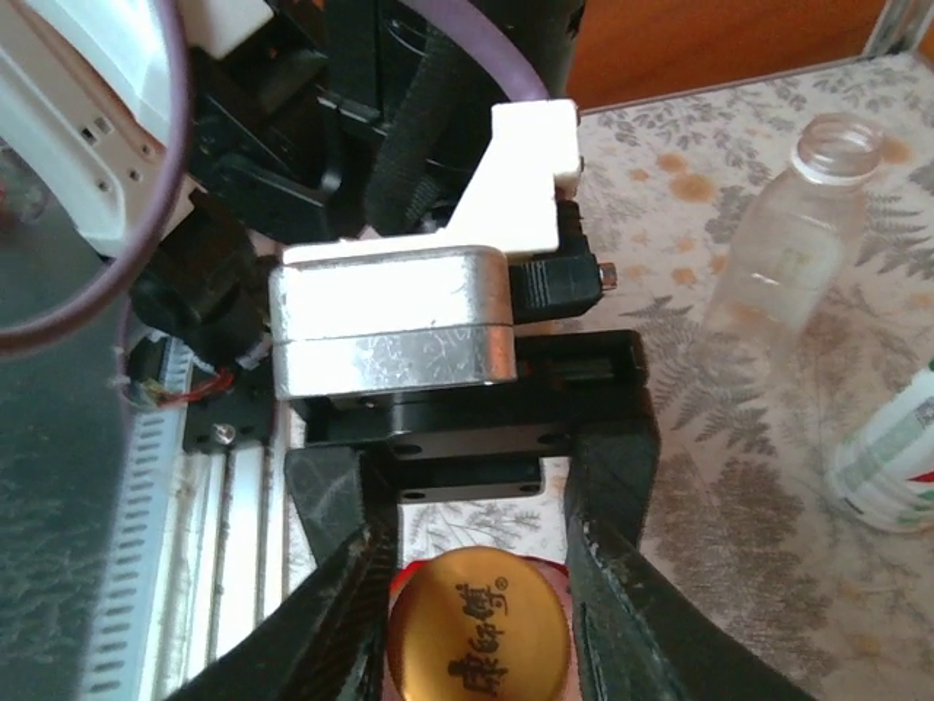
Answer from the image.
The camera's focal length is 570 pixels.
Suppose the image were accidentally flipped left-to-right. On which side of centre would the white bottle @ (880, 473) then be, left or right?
Left.
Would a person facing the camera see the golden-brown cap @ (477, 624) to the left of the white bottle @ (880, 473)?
No.
